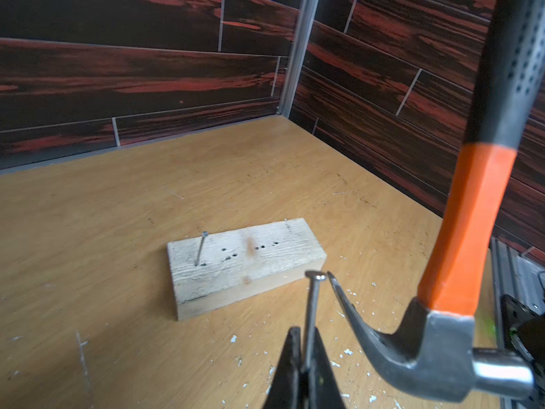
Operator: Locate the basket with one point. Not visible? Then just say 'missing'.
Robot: missing
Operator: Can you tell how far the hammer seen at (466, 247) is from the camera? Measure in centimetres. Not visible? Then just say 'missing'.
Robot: 9.6
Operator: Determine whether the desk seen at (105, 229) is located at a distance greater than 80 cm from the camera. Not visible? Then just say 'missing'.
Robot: no
